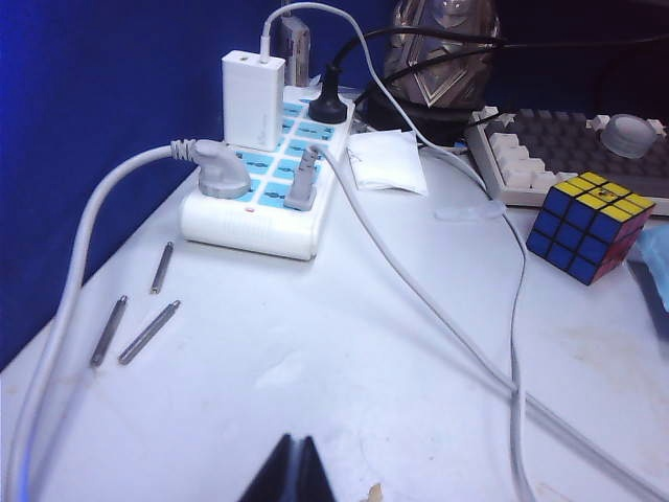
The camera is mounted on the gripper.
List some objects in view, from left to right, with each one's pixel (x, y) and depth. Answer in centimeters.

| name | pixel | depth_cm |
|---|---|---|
| white cable | [67, 309] | 23.6 |
| metal rod | [115, 317] | 28.1 |
| metal rod | [132, 350] | 26.3 |
| metal rod | [158, 280] | 30.9 |
| gray power plug | [222, 175] | 33.0 |
| white charger | [253, 88] | 37.0 |
| white power strip | [258, 221] | 32.6 |
| gray power plug | [301, 196] | 33.0 |
| black power plug | [328, 108] | 46.5 |
| keyboard | [518, 156] | 44.9 |
| rubik's cube | [586, 224] | 34.4 |
| gray round knob | [626, 136] | 46.2 |

